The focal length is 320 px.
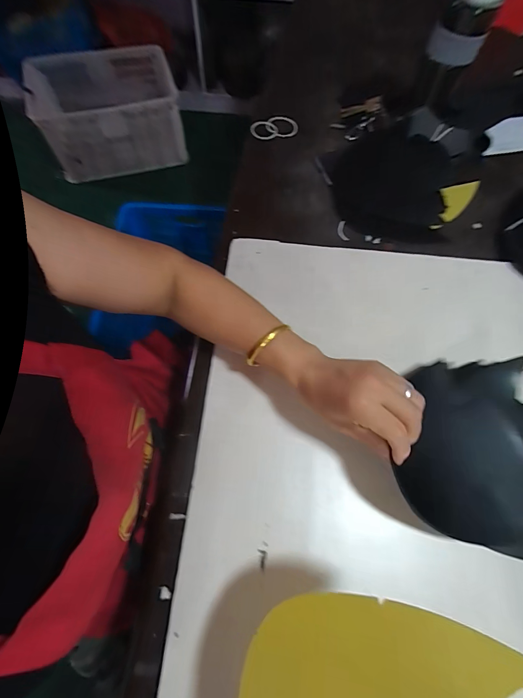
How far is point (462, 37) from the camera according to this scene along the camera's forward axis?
0.486 meters

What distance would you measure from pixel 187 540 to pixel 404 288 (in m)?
0.432

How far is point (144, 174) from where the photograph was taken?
1.466m

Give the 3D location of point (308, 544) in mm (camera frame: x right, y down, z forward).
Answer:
(51, 210, 344)

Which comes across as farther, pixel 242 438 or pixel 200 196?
pixel 200 196

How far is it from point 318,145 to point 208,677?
798mm

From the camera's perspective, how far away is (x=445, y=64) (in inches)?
20.43

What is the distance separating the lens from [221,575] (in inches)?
13.13

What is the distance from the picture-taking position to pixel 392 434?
11.30 inches

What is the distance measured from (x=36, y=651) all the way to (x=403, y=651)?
0.761 ft

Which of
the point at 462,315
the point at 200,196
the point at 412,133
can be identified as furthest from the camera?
the point at 200,196

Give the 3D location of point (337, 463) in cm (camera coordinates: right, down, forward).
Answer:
(8.9, 13.5, 37.7)

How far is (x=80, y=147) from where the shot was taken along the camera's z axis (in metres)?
1.270

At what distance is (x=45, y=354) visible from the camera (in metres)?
0.224

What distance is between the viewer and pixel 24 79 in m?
1.198

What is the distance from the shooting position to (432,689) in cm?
19.0

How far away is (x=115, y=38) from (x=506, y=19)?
4.783ft

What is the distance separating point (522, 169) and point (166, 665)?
2.910ft

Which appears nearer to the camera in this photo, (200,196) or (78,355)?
(78,355)

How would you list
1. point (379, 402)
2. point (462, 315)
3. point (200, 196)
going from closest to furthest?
point (379, 402)
point (462, 315)
point (200, 196)

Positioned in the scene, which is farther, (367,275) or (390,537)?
(367,275)

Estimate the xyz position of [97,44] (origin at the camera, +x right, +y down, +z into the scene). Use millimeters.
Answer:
(-718, -1328, 1395)
